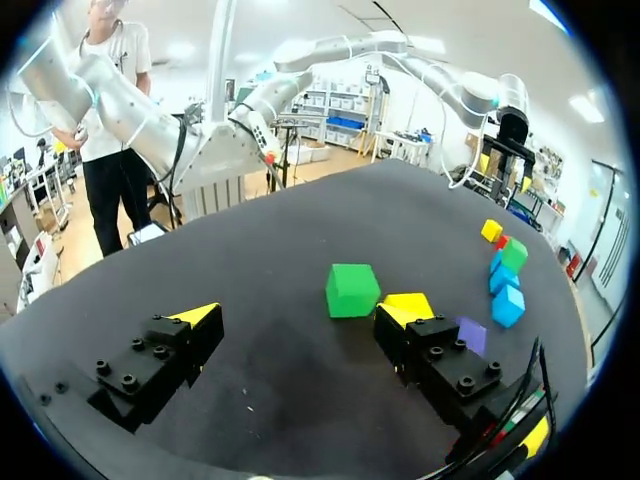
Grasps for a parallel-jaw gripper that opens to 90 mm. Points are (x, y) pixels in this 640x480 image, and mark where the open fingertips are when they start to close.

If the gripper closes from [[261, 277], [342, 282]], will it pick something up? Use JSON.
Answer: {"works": false, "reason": "finger_hits_object"}

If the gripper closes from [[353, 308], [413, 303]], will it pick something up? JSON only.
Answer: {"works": false, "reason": "finger_hits_object"}

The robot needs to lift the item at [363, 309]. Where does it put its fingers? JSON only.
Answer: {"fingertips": [[313, 298], [380, 297]]}

